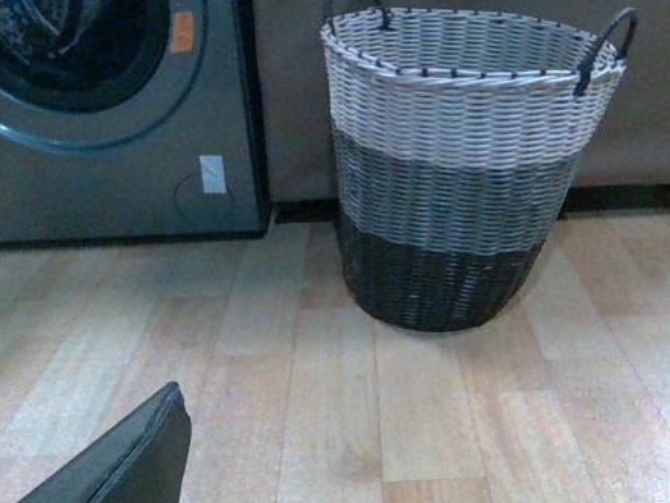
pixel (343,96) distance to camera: 82.1 cm.
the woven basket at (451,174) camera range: 77.4 cm.
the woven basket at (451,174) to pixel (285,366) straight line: 36.1 cm.
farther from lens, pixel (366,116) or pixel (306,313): Pixel (306,313).
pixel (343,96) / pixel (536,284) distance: 46.7 cm.
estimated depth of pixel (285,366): 88.0 cm.
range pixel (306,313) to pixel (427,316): 20.0 cm.
